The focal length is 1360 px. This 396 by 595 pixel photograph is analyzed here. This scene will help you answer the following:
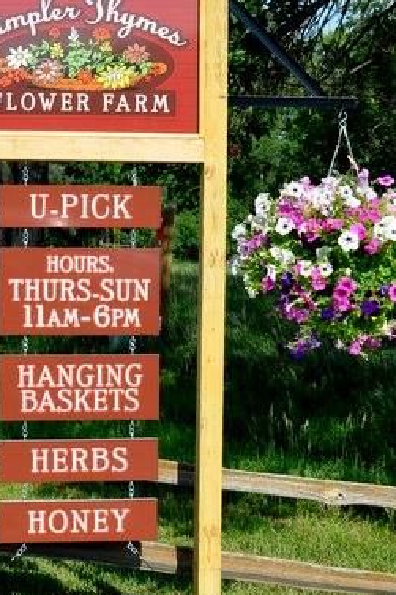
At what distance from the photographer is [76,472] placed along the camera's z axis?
7.13 metres

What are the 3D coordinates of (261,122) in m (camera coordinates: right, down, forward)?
(0.60, -1.66, 13.10)

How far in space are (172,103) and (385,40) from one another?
5.51 metres

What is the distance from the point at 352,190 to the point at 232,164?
30.4 ft

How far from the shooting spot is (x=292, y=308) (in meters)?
6.99

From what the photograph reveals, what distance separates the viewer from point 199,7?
6922 millimetres

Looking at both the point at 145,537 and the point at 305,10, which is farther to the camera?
the point at 305,10

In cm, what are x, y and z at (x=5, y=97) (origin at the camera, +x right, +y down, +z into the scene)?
(-96, -100, 686)

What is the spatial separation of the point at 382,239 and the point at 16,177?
1069cm

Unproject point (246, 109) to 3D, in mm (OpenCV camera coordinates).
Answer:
(464, -1784, 13113)

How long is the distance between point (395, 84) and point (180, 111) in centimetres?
661

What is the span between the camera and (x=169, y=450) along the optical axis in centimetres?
1216

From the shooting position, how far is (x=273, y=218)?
702cm

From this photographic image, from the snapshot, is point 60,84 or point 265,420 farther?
point 265,420

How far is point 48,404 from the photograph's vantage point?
7061 mm

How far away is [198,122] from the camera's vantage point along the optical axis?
6948 millimetres

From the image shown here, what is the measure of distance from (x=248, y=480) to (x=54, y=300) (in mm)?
1466

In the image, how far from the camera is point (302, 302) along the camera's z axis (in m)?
6.96

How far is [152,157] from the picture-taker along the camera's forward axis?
6888 mm

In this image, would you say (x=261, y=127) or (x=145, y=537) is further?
(x=261, y=127)

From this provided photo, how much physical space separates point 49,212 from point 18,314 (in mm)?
552
